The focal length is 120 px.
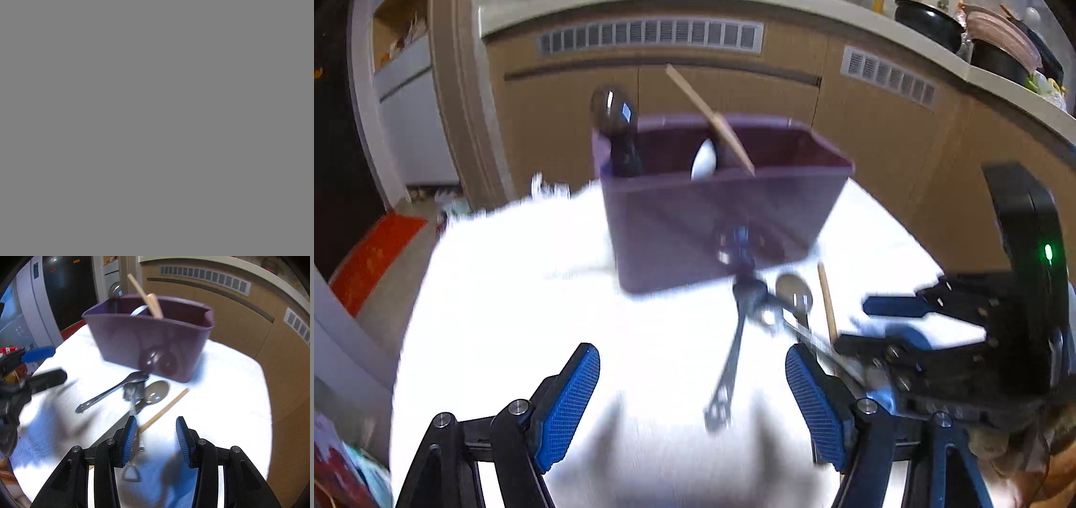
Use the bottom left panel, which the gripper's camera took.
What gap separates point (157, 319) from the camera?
0.115 m

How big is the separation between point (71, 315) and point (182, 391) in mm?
2435

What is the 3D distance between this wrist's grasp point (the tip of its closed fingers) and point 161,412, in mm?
35

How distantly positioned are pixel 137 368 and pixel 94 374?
0.085 metres

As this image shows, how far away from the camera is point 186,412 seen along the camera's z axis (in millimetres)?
164

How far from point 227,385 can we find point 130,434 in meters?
0.186

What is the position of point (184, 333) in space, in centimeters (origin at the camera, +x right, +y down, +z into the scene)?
(3.2, -5.9, 11.8)

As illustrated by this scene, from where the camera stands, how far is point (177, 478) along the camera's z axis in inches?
4.42

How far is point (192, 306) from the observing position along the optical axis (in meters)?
0.147

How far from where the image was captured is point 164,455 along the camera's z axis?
0.427ft

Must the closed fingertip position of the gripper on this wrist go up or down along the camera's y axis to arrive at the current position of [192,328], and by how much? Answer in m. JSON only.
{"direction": "up", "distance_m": 0.098}

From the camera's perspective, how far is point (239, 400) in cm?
17.2

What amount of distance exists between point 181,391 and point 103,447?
142 millimetres

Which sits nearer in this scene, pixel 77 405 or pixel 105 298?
pixel 77 405

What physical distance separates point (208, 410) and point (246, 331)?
1.782 ft

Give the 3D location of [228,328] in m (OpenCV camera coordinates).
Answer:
(0.384, -0.314, 0.488)

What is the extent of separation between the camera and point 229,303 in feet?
1.278

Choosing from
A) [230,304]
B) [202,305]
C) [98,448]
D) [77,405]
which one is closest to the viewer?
[98,448]

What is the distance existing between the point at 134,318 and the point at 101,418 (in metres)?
0.142

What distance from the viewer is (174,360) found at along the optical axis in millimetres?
158

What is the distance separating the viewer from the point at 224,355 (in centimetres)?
23.9

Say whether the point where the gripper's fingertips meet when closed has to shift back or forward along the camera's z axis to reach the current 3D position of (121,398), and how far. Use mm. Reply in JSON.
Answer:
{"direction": "forward", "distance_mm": 48}

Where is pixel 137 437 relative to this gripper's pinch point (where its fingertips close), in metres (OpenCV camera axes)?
(-0.024, 0.028, 0.015)

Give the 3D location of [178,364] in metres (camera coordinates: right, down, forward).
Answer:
(0.033, -0.032, 0.162)

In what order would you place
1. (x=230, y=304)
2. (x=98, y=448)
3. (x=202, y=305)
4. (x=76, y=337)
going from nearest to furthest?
(x=98, y=448)
(x=202, y=305)
(x=76, y=337)
(x=230, y=304)

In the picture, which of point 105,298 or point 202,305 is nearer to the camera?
point 202,305

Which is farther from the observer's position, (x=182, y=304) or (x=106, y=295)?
(x=106, y=295)
